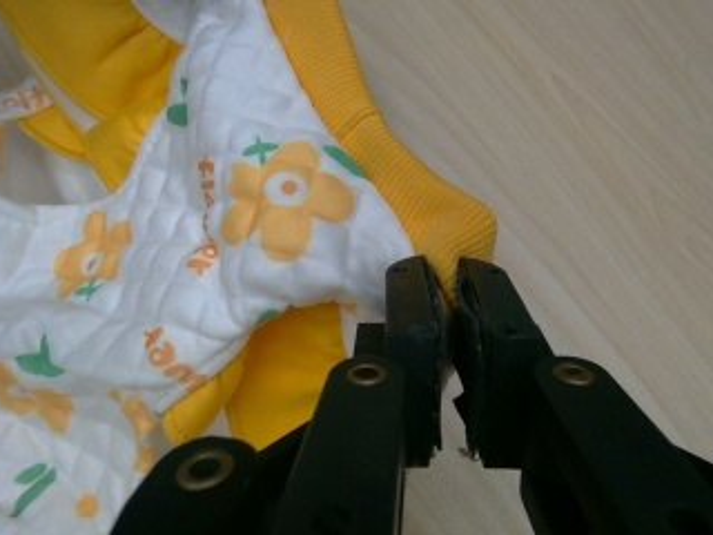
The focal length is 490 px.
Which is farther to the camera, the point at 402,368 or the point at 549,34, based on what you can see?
the point at 549,34

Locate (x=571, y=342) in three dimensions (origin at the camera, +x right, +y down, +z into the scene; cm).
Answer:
(8.4, 2.9, 18.3)

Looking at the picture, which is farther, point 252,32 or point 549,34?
point 549,34

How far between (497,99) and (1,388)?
213 mm

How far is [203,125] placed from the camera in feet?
0.325

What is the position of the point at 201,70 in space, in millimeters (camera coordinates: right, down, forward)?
(-32, -41, 104)

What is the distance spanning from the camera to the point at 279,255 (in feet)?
0.284

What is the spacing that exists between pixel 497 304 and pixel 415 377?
0.063ft

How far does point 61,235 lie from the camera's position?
0.172 metres

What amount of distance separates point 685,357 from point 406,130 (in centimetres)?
14.9

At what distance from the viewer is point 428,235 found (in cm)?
10.5

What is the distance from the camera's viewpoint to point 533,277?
192mm

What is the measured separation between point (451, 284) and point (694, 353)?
146 mm

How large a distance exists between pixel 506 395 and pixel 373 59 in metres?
0.192

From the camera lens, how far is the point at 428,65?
225 millimetres

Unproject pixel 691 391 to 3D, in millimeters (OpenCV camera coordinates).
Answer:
(132, 49, 178)

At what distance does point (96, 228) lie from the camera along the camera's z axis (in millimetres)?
168

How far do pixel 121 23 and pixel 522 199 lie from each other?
167mm

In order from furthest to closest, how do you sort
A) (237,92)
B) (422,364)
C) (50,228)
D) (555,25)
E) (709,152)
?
1. (555,25)
2. (709,152)
3. (50,228)
4. (237,92)
5. (422,364)

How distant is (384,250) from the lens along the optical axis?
97mm

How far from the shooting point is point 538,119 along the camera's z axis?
21.9 centimetres

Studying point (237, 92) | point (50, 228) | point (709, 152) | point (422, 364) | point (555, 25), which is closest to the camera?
point (422, 364)
